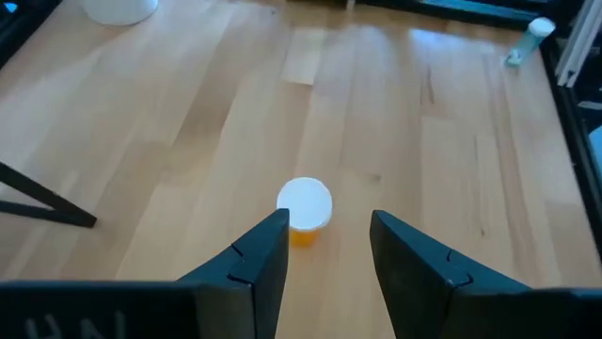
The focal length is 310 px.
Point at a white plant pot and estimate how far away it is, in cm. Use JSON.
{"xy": [109, 15], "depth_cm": 41.7}
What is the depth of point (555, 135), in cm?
39.2
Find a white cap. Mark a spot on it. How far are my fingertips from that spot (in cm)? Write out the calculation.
Where the fingertips would meet: at (331, 225), depth ≈ 11.0 cm
White cap: at (304, 196), depth ≈ 25.4 cm
Ahead = object depth - fingertip depth = 25.4 - 11.0 = 14.4 cm
Right of the fingertips ≈ -1.0 cm
Down from the fingertips ≈ 0.1 cm
Total distance = sqrt(ahead^2 + right^2 + down^2) = sqrt(14.4^2 + (-1.0)^2 + 0.1^2) = 14.4 cm
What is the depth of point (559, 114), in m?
0.414
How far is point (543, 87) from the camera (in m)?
0.433
